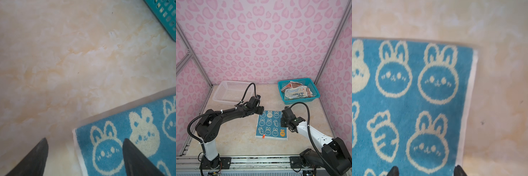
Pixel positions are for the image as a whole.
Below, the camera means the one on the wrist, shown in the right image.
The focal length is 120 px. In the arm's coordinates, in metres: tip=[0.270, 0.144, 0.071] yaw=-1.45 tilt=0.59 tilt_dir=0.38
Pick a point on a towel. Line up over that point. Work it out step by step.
Towel: pixel (375, 108)
Going straight down, the gripper lands at: (431, 151)
Error right in the picture ≈ -0.074 m
Error up in the picture ≈ 0.051 m
Picture right, in the arm's axes = (cos(yaw), sin(yaw)) = (cos(-1.45), sin(-1.45)) = (0.121, -0.993)
Picture up, in the arm's axes = (-sin(yaw), cos(yaw)) = (0.993, 0.121)
Move = error right · picture right + error up · picture up = -0.074 · (0.121, -0.993) + 0.051 · (0.993, 0.121) = (0.042, 0.080) m
Goal = tip + move = (0.270, 0.144) + (0.042, 0.080) = (0.312, 0.224) m
Length of the move = √(0.042² + 0.080²) = 0.090 m
Already lined up (within 0.02 m)? 0.090 ≥ 0.02, so no
